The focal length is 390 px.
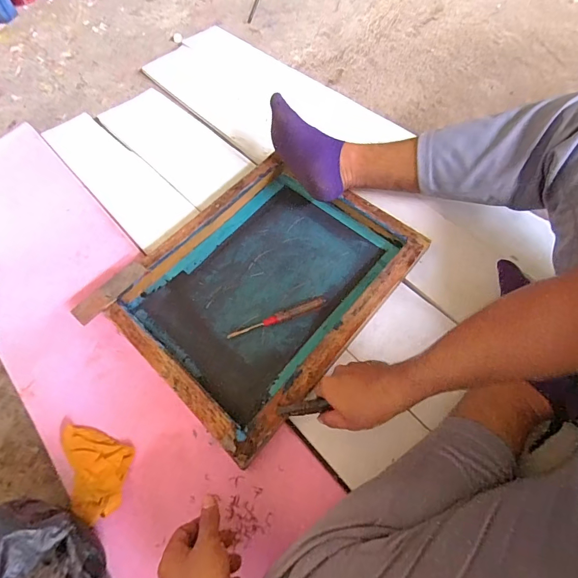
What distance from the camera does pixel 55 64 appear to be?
38.18 inches

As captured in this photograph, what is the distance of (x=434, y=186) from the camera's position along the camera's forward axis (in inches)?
24.43

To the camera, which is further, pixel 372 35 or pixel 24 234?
pixel 372 35

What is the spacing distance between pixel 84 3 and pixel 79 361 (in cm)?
111.3

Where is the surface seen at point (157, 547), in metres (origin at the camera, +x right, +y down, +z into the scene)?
(-0.163, 0.314, 0.539)

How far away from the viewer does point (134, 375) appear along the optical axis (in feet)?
2.089

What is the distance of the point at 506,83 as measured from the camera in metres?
0.824

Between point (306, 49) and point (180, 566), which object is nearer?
point (180, 566)

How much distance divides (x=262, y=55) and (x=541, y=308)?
87.9 cm

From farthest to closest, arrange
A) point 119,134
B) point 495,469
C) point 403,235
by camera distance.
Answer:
point 119,134 > point 403,235 > point 495,469

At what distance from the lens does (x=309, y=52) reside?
94.4cm

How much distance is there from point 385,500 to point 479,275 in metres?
0.387

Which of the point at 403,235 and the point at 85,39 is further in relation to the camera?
the point at 85,39

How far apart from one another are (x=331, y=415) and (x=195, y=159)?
1.891 feet

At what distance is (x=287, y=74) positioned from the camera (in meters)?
0.906

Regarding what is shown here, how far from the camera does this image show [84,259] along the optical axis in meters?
0.720

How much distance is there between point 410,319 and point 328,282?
14.8 centimetres

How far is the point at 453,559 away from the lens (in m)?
0.409

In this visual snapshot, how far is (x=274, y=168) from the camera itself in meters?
0.745

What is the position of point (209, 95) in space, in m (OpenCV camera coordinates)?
(-0.190, -0.466, 0.876)

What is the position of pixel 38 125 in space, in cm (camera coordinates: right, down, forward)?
(-59.8, -39.5, 89.1)

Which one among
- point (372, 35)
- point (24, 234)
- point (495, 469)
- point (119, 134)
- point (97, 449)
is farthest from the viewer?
point (372, 35)

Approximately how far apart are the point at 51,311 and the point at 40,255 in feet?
0.396
